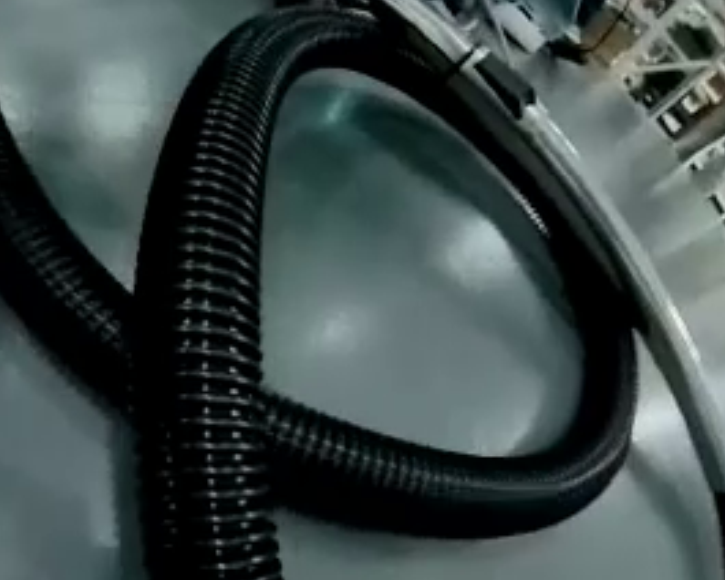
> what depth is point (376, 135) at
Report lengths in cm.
I'd say 33.5 cm.
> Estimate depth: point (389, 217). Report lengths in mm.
Depth: 286 mm.
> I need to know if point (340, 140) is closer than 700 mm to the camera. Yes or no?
yes
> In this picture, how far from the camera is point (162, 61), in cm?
It's 26.8 cm away.
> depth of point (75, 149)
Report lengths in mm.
The depth is 193 mm.
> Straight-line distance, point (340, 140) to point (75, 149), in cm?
~17.8 cm
